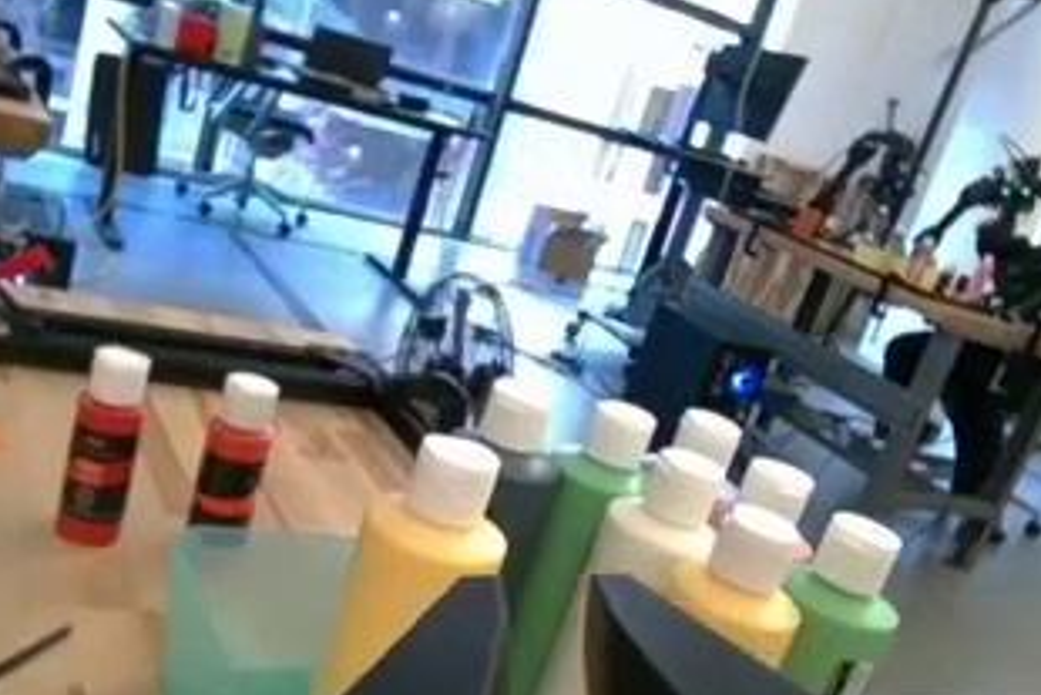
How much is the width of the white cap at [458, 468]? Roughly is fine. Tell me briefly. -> The white cap at [458, 468] has a width of 26 millimeters.
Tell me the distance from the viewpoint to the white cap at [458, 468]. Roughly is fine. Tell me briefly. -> The white cap at [458, 468] sits 354 millimeters from the camera.
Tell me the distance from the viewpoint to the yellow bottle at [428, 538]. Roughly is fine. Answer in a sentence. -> The distance from the camera to the yellow bottle at [428, 538] is 355 millimeters.
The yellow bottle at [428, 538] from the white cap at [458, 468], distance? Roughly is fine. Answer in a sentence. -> In the real scene, the yellow bottle at [428, 538] and the white cap at [458, 468] are separated by 25 millimeters, point to point.
